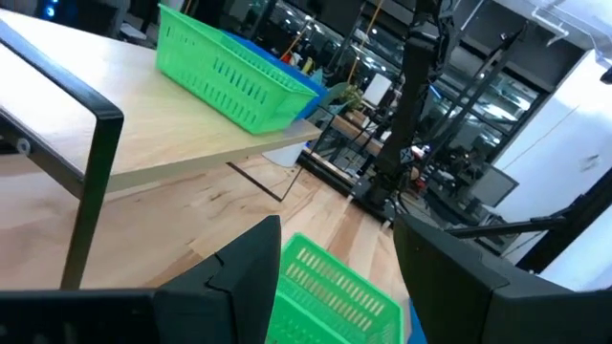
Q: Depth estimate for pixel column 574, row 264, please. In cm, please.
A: 326.1
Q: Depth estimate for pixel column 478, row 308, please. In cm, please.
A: 6.1
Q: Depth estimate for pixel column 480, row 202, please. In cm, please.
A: 299.3
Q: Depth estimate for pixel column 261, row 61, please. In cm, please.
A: 36.8
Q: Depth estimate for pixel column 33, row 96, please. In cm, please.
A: 15.7
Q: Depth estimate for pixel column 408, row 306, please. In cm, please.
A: 48.3
